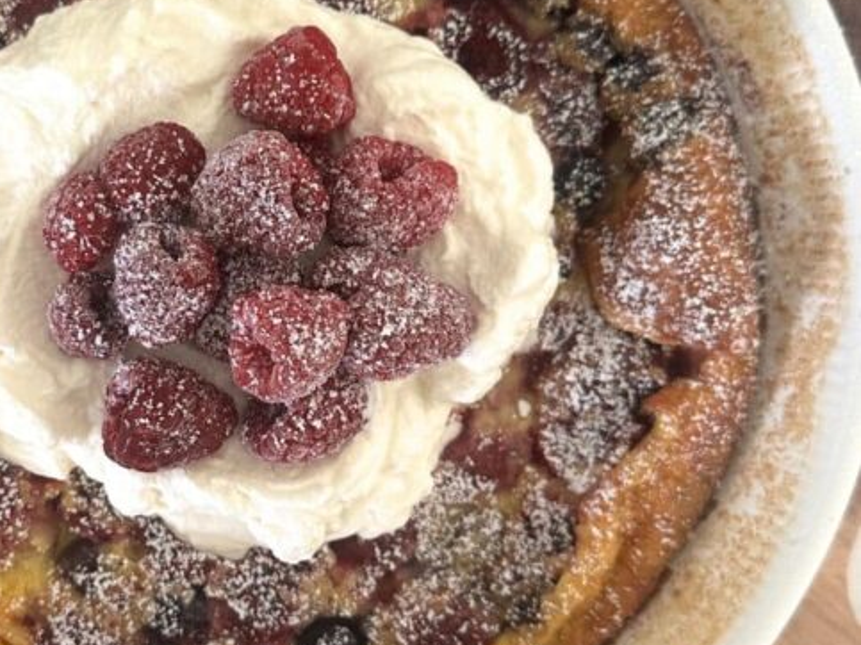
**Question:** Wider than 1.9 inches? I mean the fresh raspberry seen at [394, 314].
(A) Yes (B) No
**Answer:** (B)

